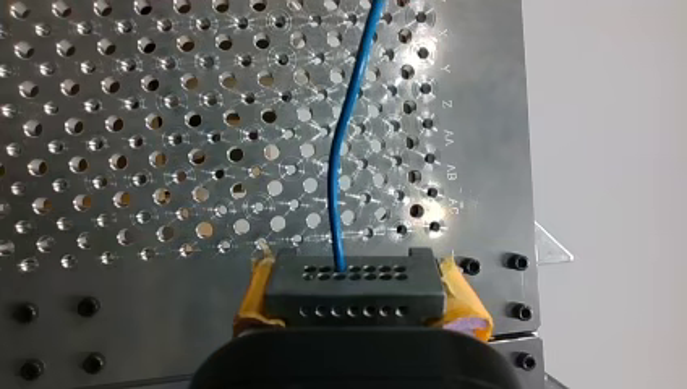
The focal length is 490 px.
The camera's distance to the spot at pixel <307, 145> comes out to 11 inches.
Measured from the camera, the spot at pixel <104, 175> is 10 inches away.
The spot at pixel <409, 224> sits 11 inches from the camera.
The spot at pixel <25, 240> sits 10 inches from the camera.
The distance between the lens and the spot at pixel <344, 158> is 11 inches.
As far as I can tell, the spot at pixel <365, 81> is 11 inches from the camera.
